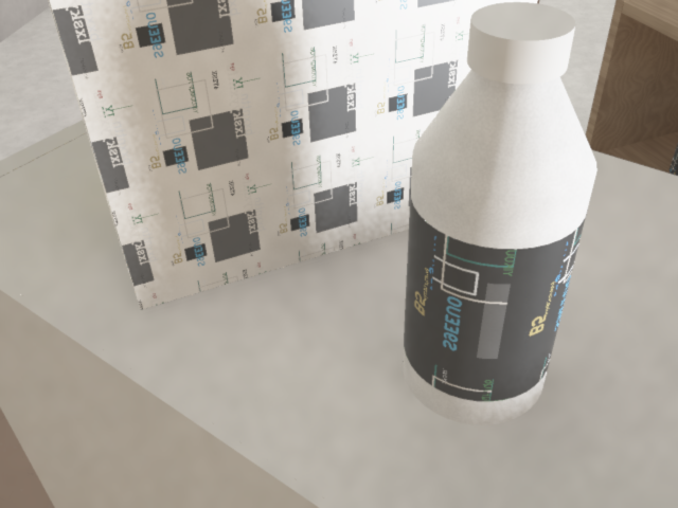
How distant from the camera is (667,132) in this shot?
90.6 cm

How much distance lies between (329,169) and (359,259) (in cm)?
5.4

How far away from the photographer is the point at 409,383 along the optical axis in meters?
0.292

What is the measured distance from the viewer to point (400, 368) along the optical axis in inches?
11.88

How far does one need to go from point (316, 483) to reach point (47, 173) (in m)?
0.279

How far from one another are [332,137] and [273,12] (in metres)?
0.066

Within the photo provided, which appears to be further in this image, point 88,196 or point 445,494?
point 88,196

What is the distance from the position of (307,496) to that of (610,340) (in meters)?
0.153

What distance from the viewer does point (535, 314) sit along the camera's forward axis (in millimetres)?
242

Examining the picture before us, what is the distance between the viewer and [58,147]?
45.5 centimetres

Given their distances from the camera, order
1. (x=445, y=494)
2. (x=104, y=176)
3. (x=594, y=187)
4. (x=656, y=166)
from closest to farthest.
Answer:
(x=445, y=494)
(x=104, y=176)
(x=594, y=187)
(x=656, y=166)

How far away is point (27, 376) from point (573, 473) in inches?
12.24

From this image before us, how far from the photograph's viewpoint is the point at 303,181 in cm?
32.8

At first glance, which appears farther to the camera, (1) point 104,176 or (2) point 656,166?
(2) point 656,166

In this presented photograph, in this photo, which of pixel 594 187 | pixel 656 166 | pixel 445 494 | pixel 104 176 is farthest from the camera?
pixel 656 166

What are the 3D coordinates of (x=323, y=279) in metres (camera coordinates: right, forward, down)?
(-0.008, 0.348, 0.013)

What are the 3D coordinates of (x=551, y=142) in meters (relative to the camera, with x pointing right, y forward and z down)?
(0.064, 0.208, -0.033)

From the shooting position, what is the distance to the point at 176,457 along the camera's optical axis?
32.1 cm

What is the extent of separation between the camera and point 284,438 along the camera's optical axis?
0.276 metres

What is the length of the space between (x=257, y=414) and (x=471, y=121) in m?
0.149

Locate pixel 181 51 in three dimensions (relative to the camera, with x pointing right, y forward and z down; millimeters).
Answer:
(-61, 268, -78)

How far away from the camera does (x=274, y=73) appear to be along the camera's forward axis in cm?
28.9
